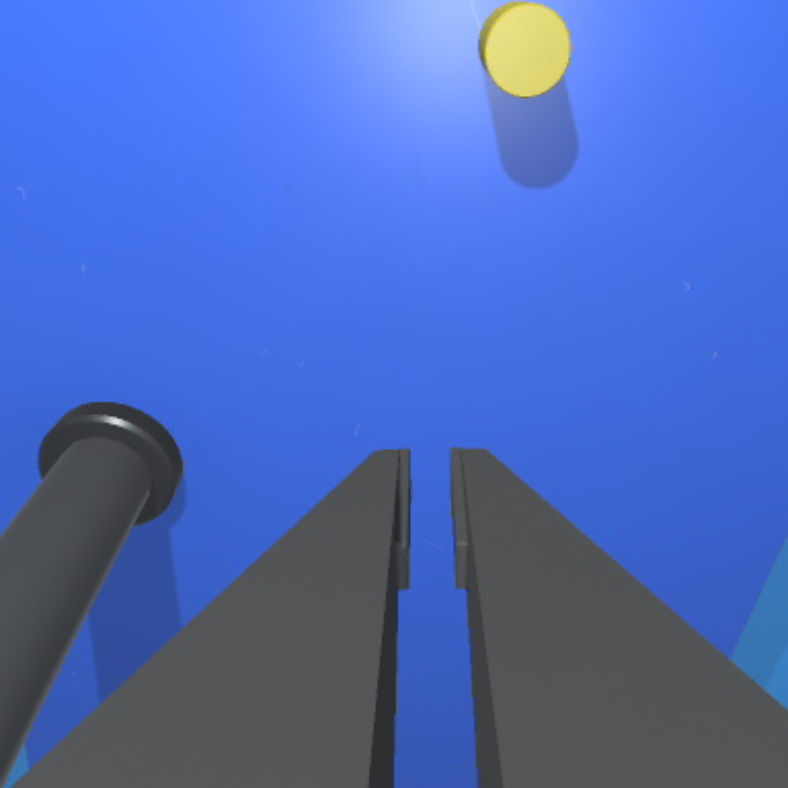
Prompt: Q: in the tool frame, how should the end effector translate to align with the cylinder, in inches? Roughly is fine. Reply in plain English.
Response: Getting the TCP in line with the cylinder takes 2 inches right and 2 inches up.

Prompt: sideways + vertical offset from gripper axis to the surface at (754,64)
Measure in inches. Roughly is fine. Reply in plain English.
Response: Lining the jaws up with the surface at (754,64) requires a translation of 7 inches right and 1 inch up.

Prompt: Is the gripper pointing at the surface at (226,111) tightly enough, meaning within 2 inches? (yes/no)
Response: No.

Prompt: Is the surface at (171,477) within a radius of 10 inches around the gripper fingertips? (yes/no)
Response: No.

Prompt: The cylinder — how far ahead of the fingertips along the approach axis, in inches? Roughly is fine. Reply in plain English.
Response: The cylinder lies ahead of the gripper tips, along the gripper axis, by 11 inches.

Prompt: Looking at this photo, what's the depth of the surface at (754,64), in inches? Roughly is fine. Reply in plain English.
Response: Looking through the camera, the surface at (754,64) is about 16 inches away.

